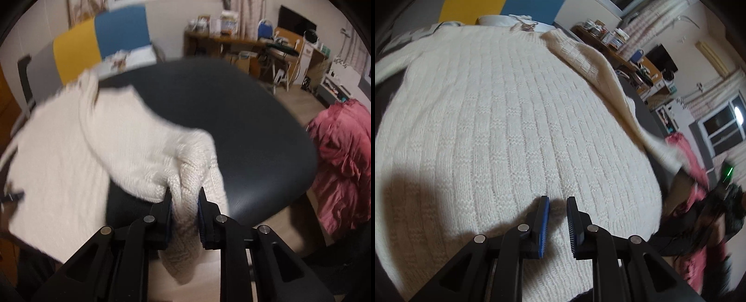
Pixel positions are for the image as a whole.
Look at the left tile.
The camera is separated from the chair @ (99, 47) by 0.70 meters.
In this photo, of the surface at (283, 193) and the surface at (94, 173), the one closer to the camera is the surface at (283, 193).
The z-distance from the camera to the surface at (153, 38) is 1.00 meters.
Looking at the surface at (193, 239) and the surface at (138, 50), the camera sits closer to the surface at (193, 239).
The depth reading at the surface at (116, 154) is 0.21 meters.
